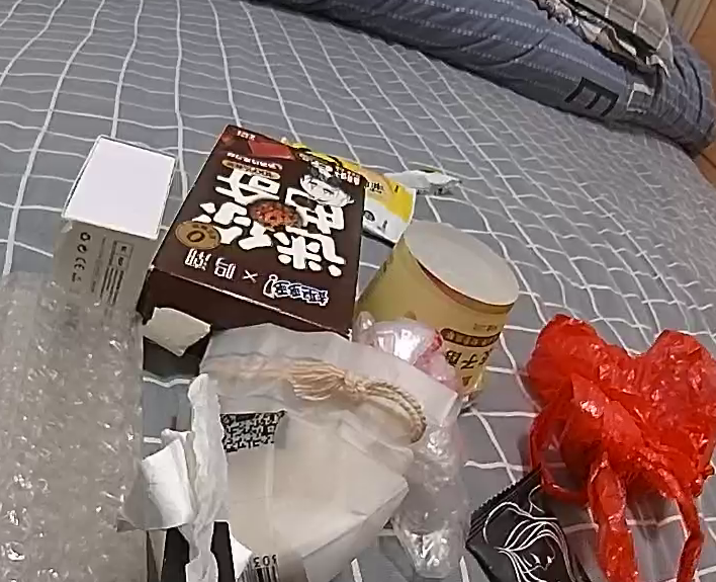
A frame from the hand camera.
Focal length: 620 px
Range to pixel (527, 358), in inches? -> 15.4 in.
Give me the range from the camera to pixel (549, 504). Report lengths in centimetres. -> Somewhere near 28.6 cm.
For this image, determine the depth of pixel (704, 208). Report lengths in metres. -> Pixel (704, 208) sits about 1.065 m away.
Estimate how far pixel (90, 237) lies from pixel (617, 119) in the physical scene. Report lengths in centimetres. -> Looks like 121.2 cm.
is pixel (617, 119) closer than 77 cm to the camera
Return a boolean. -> False
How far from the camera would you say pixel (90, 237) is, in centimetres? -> Roughly 22.8 cm.
